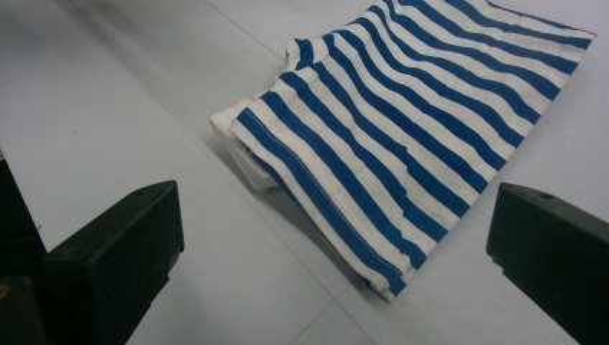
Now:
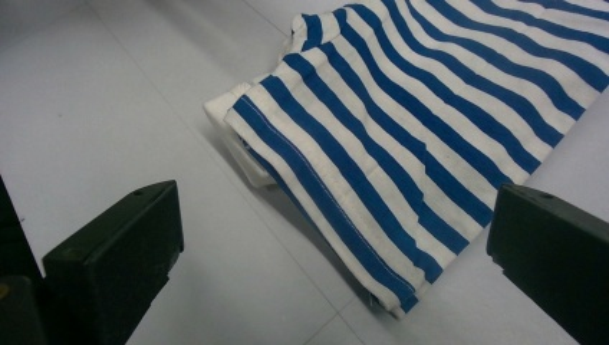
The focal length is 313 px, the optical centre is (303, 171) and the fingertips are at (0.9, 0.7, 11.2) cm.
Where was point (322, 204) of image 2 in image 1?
[317, 201]
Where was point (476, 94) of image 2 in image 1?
[448, 104]
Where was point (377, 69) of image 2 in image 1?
[362, 85]
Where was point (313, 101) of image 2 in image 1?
[307, 112]
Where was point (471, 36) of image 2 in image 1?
[442, 55]
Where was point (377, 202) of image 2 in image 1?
[366, 199]
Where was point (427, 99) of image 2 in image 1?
[406, 110]
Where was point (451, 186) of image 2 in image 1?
[430, 183]
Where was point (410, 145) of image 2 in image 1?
[393, 149]
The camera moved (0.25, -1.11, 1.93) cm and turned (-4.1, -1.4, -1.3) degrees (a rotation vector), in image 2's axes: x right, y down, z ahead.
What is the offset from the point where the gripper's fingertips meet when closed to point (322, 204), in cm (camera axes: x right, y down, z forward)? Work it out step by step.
Same point in image 1: (317, 201)
Lens distortion: small
Corrected for the turn = (317, 201) rotated by (4.1, 1.4, 1.3) degrees = (324, 179)
Disparity in y = 179 - 204 = -25 px
Pixels from centre = 179 - 171 = 8 px
Depth = (focal length · move down - pixels from centre · move ahead) / disparity = (313 · (-1.11) - 8 · 1.93) / (-25) = (-347.43 - 15.44) / (-25) = -362.87 / (-25) = 14.5 cm
Right of the camera = (x - centre x) · depth / focal length = (322 - 303) · 14.5 / 313 = 0.9 cm
Down from the camera = (y - centre y) · depth / focal length = (204 - 171) · 14.5 / 313 = 1.5 cm
From the fingertips = (right, down, depth) - fingertips = (0.9, 1.5, 14.5) - (0.9, 0.7, 11.2) = (0.0, 0.8, 3.3) cm
Is that point where the fingertips would close? no
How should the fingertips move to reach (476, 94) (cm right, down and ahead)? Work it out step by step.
Same point in image 1: (448, 104)
Lens distortion: small
Corrected for the turn = (448, 104) rotated by (4.1, 1.4, 1.3) degrees = (462, 83)
Disparity in x = 462 - 476 = -14 px
Pixels from centre = 462 - 303 = 159 px
Depth = (focal length · move right - pixels from centre · move ahead) / disparity = (313 · 0.25 - 159 · 1.93) / (-14) = (78.25 - 306.87) / (-14) = -228.62 / (-14) = 16.3 cm
Right of the camera = (x - centre x) · depth / focal length = (476 - 303) · 16.3 / 313 = 9.0 cm
Down from the camera = (y - centre y) · depth / focal length = (94 - 171) · 16.3 / 313 = -4.0 cm
From the fingertips = (right, down, depth) - fingertips = (9.0, -4.0, 16.3) - (0.9, 0.7, 11.2) = (8.1, -4.7, 5.1) cm
Is that point where the fingertips would close? no
